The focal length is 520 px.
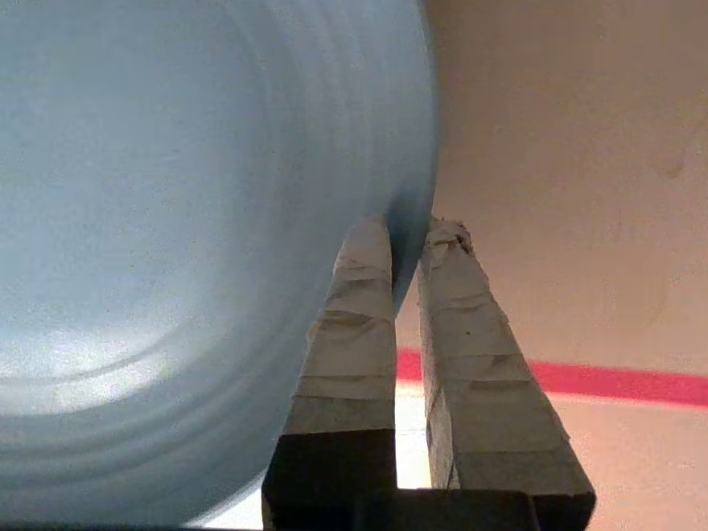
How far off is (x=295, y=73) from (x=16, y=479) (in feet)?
0.507

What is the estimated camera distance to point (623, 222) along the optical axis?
0.169 meters

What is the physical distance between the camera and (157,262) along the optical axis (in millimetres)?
172

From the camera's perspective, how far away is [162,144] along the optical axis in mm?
164

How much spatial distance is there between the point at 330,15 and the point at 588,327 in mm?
126

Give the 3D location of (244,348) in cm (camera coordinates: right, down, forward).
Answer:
(-3.5, 2.7, 16.5)

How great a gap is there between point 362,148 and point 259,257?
0.164 ft

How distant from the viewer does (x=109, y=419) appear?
17.1 cm

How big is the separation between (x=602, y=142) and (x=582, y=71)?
0.024 m

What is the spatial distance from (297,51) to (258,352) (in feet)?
0.301

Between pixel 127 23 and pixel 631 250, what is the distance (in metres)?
0.177

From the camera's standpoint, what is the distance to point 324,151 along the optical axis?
15.4 centimetres

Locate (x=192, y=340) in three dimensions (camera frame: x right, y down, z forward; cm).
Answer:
(-5.4, 2.5, 17.2)

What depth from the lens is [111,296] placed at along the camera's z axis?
0.570 ft

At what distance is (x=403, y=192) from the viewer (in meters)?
0.132

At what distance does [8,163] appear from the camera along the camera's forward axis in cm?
16.5

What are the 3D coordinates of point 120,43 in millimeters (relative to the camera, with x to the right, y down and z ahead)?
(-72, -68, 156)

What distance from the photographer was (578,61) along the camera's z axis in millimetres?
163
